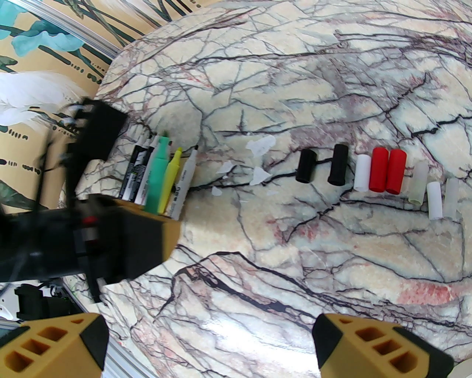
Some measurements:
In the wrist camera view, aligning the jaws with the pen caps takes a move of 14.2 cm to the right and 2.1 cm up.
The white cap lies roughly 17.3 cm from the fingertips.
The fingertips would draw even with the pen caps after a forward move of 10.8 cm.
